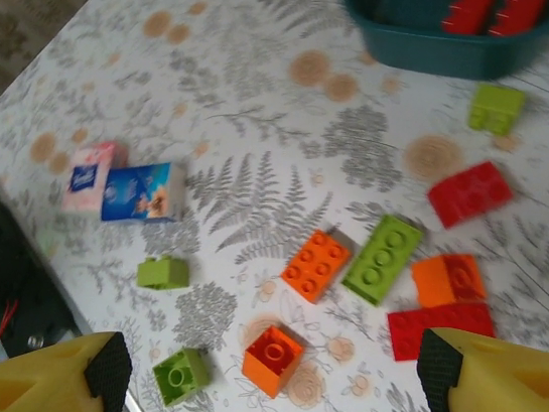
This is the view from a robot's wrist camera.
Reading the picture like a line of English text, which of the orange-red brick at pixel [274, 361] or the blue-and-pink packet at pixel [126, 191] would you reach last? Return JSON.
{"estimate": "the orange-red brick"}
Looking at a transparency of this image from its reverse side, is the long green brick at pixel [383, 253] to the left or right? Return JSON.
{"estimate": "left"}
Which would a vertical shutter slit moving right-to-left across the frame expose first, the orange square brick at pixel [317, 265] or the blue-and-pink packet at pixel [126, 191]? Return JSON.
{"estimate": "the orange square brick"}
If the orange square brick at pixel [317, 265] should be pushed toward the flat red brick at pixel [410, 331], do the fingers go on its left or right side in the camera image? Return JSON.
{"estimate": "left"}
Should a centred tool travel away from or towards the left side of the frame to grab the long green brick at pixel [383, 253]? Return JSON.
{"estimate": "away from"}
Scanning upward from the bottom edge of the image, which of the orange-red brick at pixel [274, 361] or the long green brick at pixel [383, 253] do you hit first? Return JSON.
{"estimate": "the orange-red brick"}
